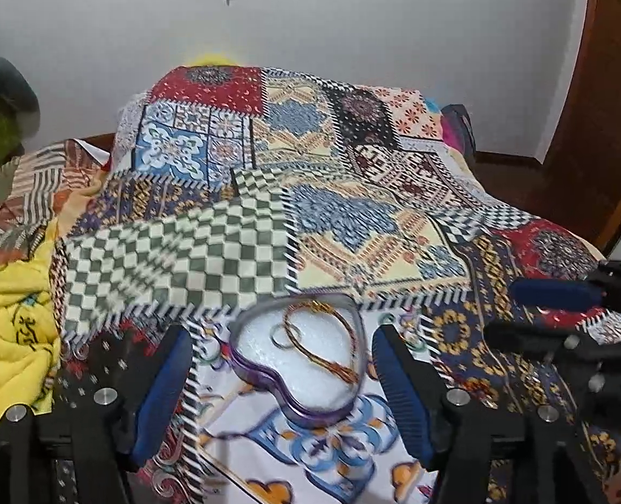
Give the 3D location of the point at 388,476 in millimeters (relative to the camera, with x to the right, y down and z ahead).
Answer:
(56, 151, 182)

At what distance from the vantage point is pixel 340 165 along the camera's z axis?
0.60 m

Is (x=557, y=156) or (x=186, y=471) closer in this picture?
(x=186, y=471)

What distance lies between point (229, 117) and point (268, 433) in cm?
57.0

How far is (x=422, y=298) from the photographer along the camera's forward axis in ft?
0.95

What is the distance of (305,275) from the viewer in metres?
0.30

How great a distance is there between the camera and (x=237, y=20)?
1.09 meters

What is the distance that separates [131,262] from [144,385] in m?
0.27

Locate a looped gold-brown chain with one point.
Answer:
(331, 342)

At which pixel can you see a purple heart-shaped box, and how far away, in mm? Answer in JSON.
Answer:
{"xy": [298, 401], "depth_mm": 199}

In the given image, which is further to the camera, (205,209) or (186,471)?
(205,209)

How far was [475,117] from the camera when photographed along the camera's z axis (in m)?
1.64

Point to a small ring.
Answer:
[282,336]

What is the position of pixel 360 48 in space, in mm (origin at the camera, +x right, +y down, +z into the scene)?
(241, -910, 1279)

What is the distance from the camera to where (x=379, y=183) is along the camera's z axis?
570mm

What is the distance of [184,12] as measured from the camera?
3.307 feet

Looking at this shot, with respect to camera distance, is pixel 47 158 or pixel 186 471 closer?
pixel 186 471

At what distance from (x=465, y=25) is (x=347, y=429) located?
177.4 cm

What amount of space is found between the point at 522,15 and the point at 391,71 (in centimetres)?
91.9

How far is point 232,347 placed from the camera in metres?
0.21

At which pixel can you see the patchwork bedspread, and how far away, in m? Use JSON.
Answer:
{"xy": [336, 223], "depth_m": 0.326}
